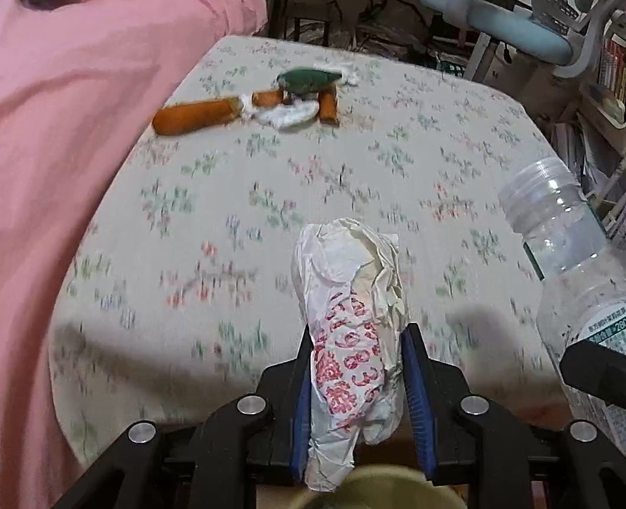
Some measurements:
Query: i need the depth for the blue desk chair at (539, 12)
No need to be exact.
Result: Maybe 23 inches.
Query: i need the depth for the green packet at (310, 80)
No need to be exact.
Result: Maybe 13 inches.
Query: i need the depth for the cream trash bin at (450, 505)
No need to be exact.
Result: Maybe 12 inches.
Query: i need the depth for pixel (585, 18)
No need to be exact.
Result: Maybe 21 inches.
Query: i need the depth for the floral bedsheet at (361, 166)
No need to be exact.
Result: Maybe 13 inches.
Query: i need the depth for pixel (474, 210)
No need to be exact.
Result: Maybe 12 inches.
